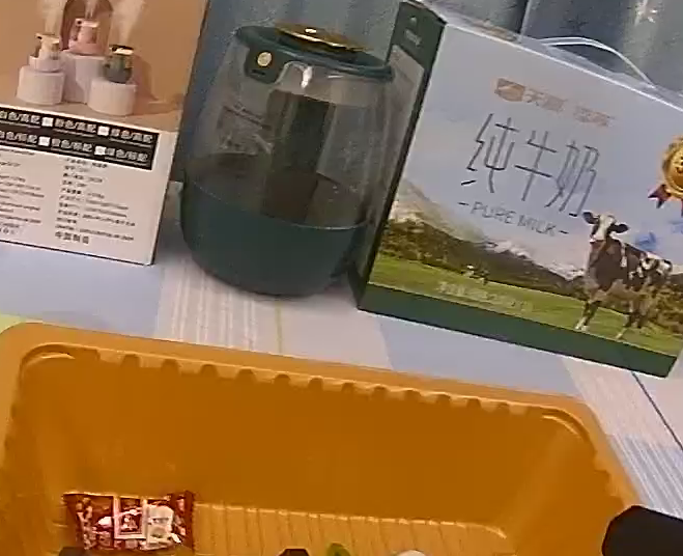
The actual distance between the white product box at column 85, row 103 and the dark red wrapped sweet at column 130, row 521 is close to 272 millimetres.
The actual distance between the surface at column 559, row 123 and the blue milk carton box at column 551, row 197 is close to 52 millimetres.
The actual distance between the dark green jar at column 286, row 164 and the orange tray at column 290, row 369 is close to 181 millimetres.
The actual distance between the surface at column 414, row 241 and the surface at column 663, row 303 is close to 213 millimetres.
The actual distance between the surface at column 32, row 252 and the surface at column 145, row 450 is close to 223 millimetres.
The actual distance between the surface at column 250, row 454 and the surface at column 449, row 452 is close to 93 millimetres.
